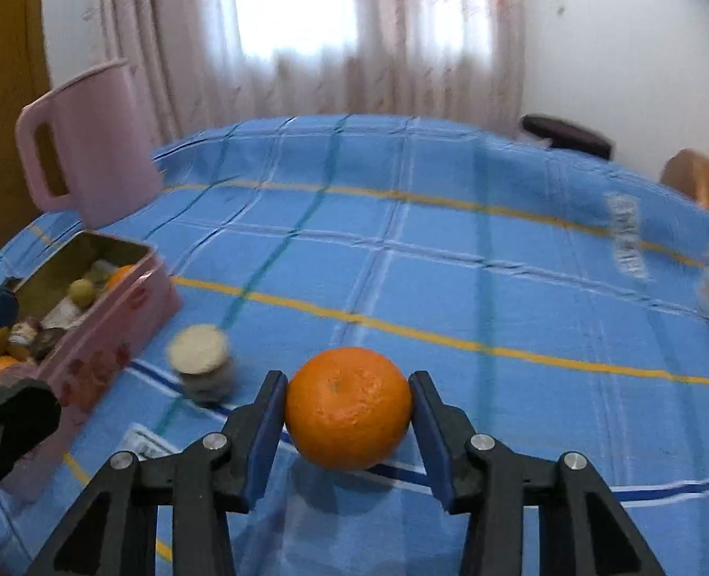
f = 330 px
Prompt: If I drew a straight line from the point at column 175, row 255 to the orange near column 347, row 407, how long would it be in cm? No need to be exact.
Response: ~23 cm.

Prompt: How much further from the camera does the point at column 175, row 255 appear to be than the orange near column 347, row 407 in cm? No need to be exact.
Response: ~16 cm.

Prompt: Could you estimate how far the tin near column 130, row 301 is from the camera in cm? No need to be exact.
Response: ~16 cm.

Prompt: What's the camera depth reading for the point at column 511, row 95 in cm? No need to be exact.
Response: ~174 cm.

